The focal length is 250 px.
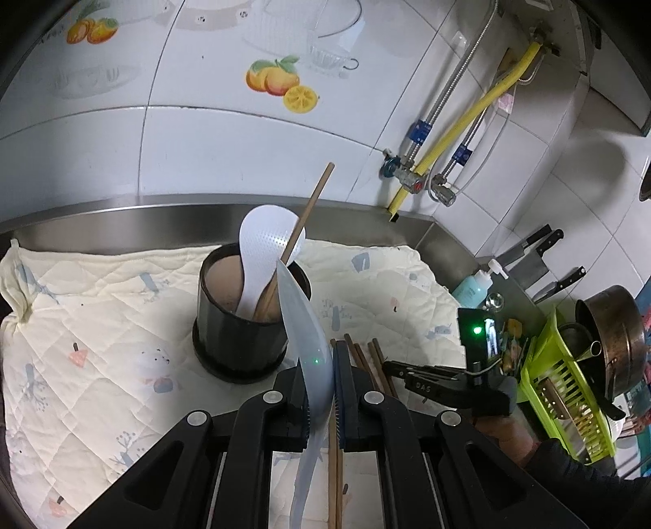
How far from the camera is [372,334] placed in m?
0.38

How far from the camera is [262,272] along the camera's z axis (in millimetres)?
250

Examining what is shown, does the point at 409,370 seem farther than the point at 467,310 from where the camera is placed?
Yes

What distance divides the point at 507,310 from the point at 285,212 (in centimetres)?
75.8

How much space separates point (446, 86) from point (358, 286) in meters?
0.39

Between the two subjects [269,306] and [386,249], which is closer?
[269,306]

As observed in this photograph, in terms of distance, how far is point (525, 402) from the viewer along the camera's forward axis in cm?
41.1

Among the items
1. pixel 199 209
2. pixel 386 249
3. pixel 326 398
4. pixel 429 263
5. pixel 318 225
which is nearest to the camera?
pixel 326 398

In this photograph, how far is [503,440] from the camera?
0.556 feet

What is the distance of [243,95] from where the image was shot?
0.679 feet

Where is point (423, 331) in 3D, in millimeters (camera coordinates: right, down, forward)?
(182, 91, 437)

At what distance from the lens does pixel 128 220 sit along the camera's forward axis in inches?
8.30

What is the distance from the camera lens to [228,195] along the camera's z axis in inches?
11.50

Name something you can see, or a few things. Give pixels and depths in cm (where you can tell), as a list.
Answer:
- quilted cloth (101,324)
- translucent pale-blue spatula (306,324): 9.8 cm
- black utensil holder (240,322): 18.2 cm
- green dish rack (570,391)
- yellow hose (467,121): 32.3 cm

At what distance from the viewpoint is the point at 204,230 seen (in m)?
0.28

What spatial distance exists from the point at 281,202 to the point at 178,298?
18.9cm

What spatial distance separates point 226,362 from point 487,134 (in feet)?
2.23

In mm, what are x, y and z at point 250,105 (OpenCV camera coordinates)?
(-85, -199, 221)
